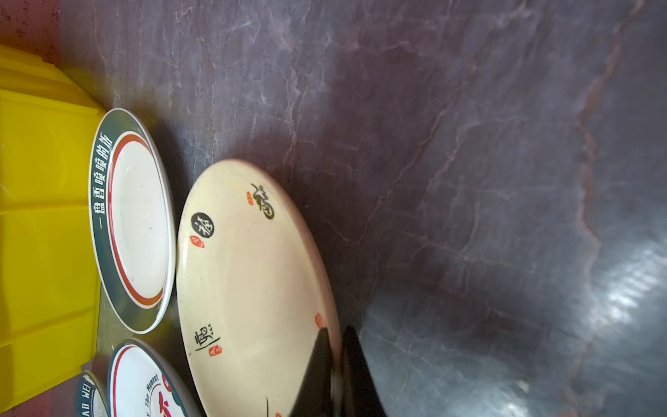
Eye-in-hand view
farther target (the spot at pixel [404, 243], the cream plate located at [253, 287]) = cream plate located at [253, 287]
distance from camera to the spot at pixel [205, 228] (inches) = 5.9
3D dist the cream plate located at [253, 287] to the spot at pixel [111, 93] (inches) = 10.7
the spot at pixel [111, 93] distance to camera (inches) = 10.0
